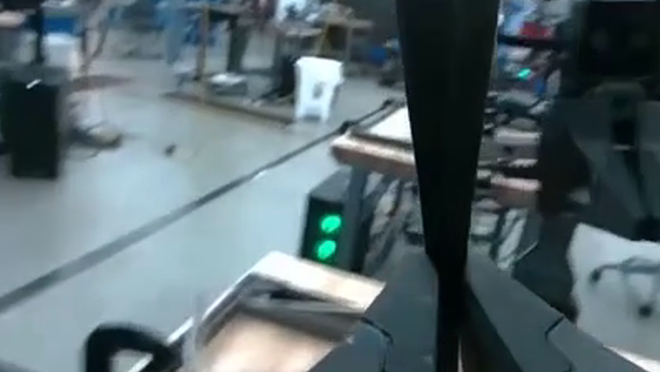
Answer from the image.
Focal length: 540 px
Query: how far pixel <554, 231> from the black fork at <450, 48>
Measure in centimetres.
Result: Straight line: 55.8 centimetres.
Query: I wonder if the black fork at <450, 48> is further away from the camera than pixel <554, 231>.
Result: No.
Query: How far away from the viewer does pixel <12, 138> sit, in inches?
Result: Maybe 132.1 inches.
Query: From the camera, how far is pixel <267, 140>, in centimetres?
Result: 501.3 centimetres from the camera.
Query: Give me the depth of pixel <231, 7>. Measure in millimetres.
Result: I'd estimate 5596 millimetres.
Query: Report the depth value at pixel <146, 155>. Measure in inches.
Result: It's roughly 161.0 inches from the lens.
